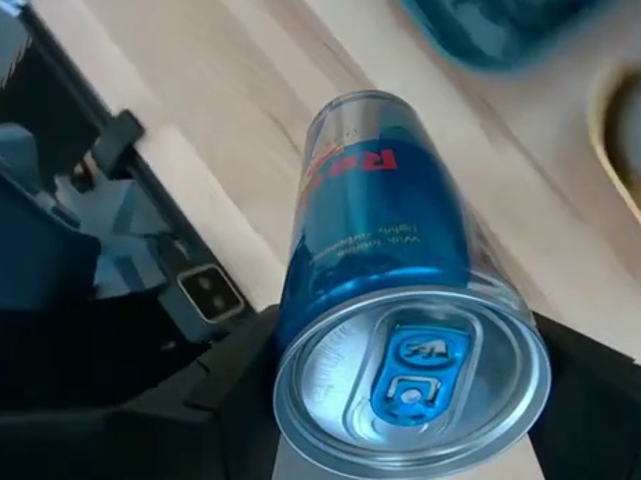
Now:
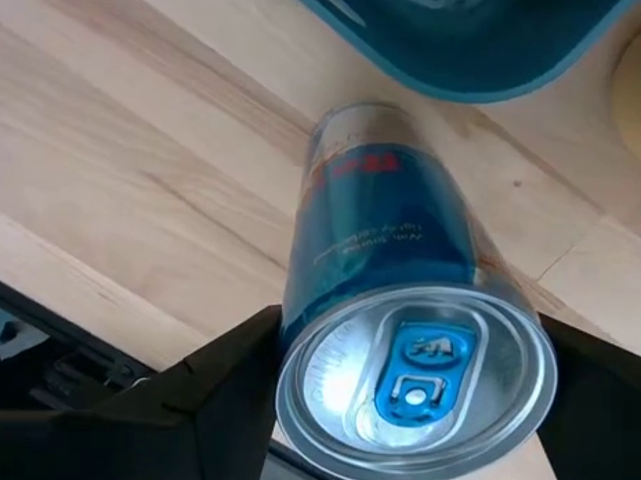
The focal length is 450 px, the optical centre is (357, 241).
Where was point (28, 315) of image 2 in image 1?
[158, 202]
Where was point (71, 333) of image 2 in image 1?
[180, 224]
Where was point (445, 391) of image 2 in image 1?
moved
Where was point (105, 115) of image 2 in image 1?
[261, 74]
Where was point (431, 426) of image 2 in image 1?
moved
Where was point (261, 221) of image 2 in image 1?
hidden
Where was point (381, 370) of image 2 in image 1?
moved
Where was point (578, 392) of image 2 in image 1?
on the gripper
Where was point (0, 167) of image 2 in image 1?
[186, 95]
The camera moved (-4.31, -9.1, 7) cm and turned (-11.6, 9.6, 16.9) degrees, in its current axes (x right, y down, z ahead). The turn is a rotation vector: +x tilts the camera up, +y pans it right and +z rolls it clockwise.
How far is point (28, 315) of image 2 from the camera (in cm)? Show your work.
Same point in image 1: (158, 202)
Lens distortion: small
Without the rotation = (158, 202) rotated by (11.6, -9.6, -16.9) degrees = (36, 180)
Shift in y = 180 − 315 = -135 px
Pixels from centre = 180 − 241 = -61 px
Depth = (focal length × move down − pixels from centre × move ahead) ÷ shift = (450 × (-9.1) − (-61) × 7) ÷ (-135) = (-4095 − (-427)) ÷ (-135) = -3668 ÷ (-135) = 27.2 cm
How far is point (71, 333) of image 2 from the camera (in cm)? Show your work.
Same point in image 1: (180, 224)
Lens distortion: small
Without the rotation = (180, 224) rotated by (11.6, -9.6, -16.9) degrees = (72, 197)
Shift in y = 197 − 333 = -136 px
Pixels from centre = 197 − 241 = -44 px
Depth = (focal length × move down − pixels from centre × move ahead) ÷ shift = (450 × (-9.1) − (-44) × 7) ÷ (-136) = (-4095 − (-308)) ÷ (-136) = -3787 ÷ (-136) = 27.8 cm
